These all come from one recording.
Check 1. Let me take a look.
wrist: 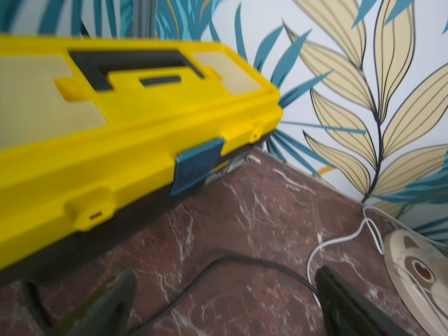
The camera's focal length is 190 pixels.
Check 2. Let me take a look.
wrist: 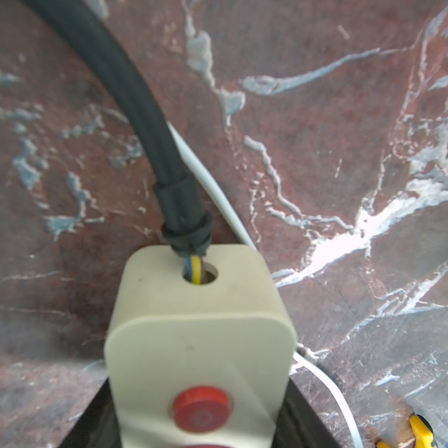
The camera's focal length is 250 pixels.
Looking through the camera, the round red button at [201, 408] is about 7 centimetres away.
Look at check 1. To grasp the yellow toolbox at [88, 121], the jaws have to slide left.
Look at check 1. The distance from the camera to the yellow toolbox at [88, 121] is 14 centimetres.
